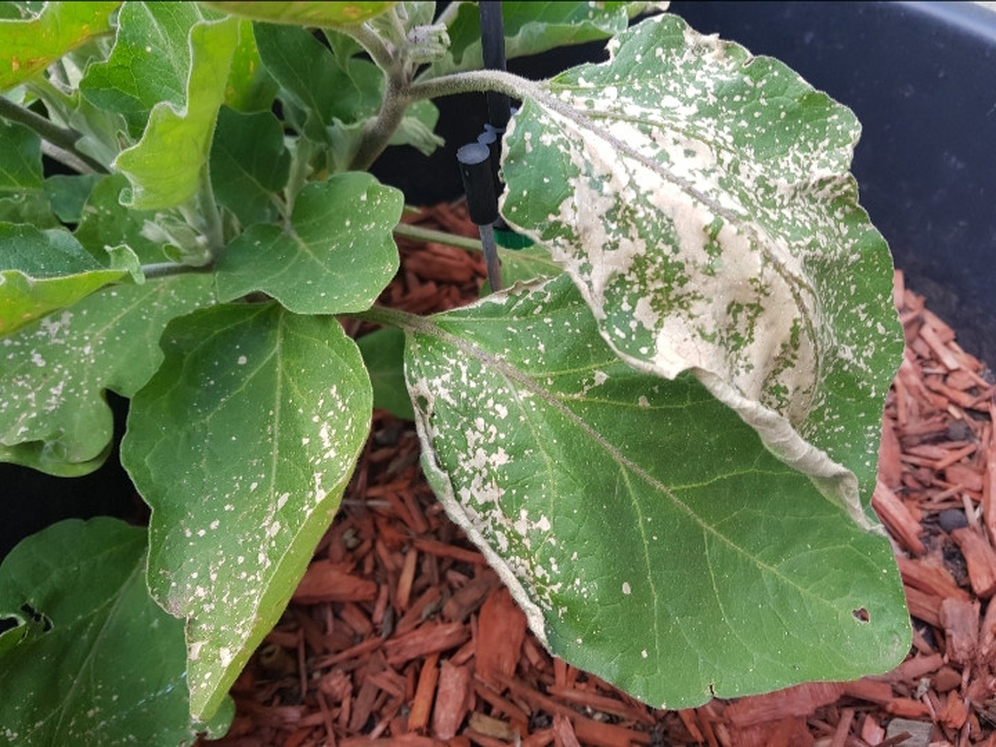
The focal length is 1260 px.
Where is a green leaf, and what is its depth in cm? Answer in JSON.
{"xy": [718, 237], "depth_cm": 38.4}
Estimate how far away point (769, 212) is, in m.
0.398
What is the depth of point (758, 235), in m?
0.383
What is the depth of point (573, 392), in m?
0.435
